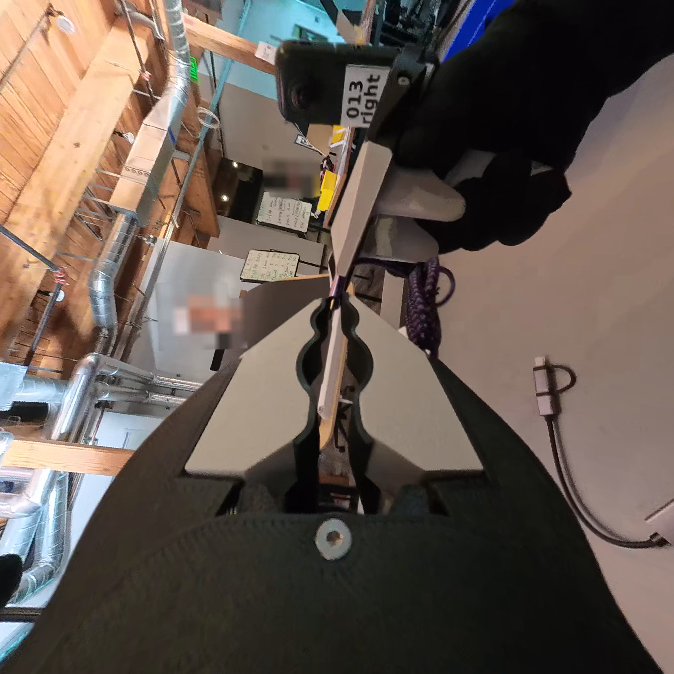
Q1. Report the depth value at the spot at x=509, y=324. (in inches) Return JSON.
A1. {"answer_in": 14.7}

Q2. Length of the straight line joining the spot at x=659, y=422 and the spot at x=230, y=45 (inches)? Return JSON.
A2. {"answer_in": 204.0}

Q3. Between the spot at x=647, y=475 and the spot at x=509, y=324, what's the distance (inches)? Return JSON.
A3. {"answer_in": 7.6}

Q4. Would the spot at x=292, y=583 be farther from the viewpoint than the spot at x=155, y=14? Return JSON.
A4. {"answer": false}

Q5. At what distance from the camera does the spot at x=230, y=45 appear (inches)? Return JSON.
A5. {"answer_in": 141.1}

